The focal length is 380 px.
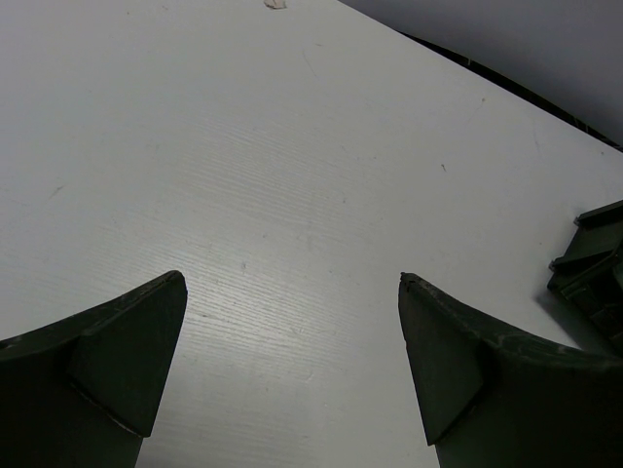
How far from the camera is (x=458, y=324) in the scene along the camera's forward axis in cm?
9.2

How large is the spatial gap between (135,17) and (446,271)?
39.4cm

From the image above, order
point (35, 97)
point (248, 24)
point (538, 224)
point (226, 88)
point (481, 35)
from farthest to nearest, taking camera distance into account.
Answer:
point (481, 35), point (538, 224), point (248, 24), point (226, 88), point (35, 97)

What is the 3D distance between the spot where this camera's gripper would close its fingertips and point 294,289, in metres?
0.184

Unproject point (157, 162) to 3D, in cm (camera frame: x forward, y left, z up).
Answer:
(32.5, 12.5, 6.4)

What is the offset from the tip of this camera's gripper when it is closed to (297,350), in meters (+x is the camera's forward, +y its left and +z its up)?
(0.166, 0.000, -0.076)

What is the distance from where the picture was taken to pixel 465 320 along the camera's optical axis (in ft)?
0.308

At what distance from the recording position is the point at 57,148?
30.1cm

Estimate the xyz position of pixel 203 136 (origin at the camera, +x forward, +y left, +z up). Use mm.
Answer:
(347, 91, 91)

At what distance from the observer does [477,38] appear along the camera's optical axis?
1.681 ft

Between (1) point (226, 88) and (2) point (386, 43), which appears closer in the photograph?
(1) point (226, 88)

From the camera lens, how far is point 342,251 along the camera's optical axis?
35.8cm

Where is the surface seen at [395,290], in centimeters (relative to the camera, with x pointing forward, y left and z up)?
(36.5, -8.7, -5.0)

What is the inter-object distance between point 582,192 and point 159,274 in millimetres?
539

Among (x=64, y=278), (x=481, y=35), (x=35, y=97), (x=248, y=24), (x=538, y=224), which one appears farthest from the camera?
(x=481, y=35)

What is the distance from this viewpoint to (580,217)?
0.479 metres

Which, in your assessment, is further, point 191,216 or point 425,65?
point 425,65

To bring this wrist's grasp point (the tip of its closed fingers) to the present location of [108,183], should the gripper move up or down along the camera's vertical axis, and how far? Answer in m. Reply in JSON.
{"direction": "up", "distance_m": 0.060}

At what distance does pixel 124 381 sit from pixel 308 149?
31.3 centimetres

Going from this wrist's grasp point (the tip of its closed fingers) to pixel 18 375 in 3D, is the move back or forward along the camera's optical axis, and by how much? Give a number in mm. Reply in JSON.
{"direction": "back", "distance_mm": 87}

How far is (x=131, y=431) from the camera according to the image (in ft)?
0.338

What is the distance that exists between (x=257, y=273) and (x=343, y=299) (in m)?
0.081

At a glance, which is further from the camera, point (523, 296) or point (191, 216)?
point (523, 296)

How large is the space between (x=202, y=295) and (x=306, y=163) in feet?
0.529

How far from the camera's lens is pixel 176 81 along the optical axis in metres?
0.356

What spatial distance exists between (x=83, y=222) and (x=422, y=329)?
27.2 centimetres

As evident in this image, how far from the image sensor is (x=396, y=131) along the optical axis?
16.88 inches
